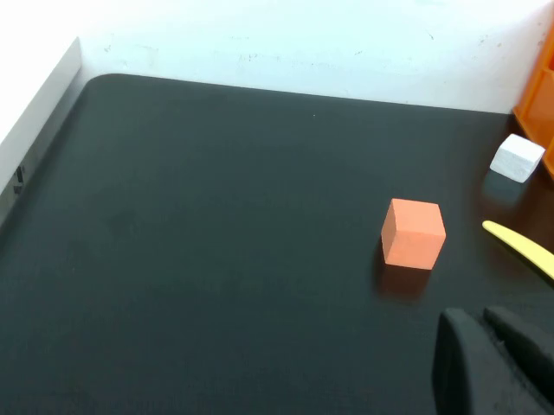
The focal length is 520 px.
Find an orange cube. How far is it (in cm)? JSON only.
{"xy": [412, 233], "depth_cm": 38.2}
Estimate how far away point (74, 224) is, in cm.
40.7
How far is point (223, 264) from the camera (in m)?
0.39
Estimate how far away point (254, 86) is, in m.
0.62
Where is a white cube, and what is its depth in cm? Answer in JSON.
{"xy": [518, 156], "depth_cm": 50.2}
